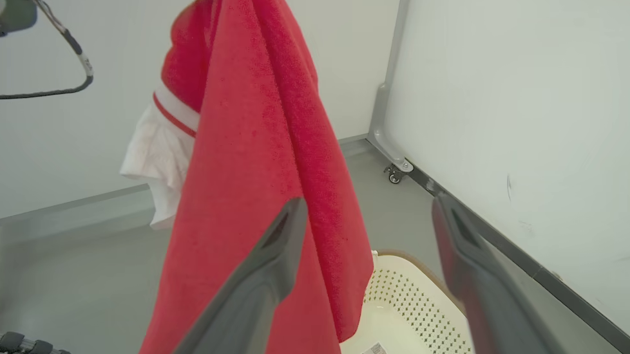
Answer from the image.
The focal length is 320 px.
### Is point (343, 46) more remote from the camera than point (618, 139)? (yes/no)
Yes

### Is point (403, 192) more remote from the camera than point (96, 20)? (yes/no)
Yes

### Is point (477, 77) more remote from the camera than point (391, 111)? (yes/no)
No

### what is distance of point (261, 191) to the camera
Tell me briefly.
Roughly 4.9 inches.

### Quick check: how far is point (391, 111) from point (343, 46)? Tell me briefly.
They're about 10.5 inches apart.

